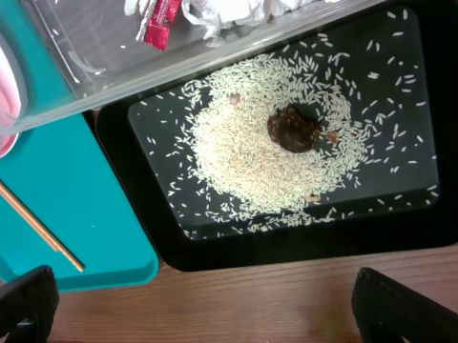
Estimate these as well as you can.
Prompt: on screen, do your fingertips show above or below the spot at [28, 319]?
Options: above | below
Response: above

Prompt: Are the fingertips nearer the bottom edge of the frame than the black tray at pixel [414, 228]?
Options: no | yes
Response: yes

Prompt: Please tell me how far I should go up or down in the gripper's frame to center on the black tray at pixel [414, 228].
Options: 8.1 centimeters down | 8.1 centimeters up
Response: 8.1 centimeters down

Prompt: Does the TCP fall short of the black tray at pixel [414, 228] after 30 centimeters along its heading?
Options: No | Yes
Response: No

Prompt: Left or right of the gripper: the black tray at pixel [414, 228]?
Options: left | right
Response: right

